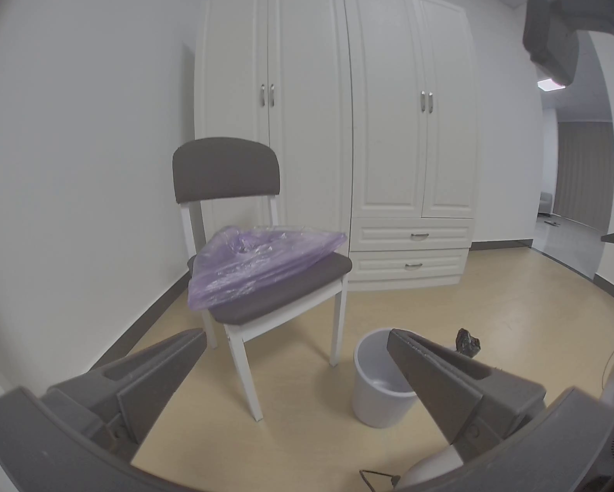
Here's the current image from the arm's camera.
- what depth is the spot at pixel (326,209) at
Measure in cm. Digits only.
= 99.5
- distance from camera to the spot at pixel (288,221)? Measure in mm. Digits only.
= 1017
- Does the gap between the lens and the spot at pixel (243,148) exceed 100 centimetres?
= Nope.
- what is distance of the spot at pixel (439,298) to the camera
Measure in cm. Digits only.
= 105.0
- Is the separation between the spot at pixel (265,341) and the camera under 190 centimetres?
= Yep.
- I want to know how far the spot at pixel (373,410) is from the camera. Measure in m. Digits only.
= 0.427
